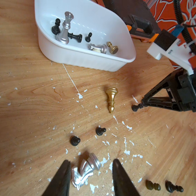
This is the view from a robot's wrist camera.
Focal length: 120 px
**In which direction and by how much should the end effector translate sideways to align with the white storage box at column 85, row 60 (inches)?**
From here, 0.5 inches to the left.

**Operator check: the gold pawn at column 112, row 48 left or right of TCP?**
Should be right.

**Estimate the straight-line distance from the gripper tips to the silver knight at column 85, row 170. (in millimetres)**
110 millimetres, roughly.

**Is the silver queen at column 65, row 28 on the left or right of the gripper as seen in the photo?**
That's left.

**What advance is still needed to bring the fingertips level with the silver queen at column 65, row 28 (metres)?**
Estimated 0.224 metres.

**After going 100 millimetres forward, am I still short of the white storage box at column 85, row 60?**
yes

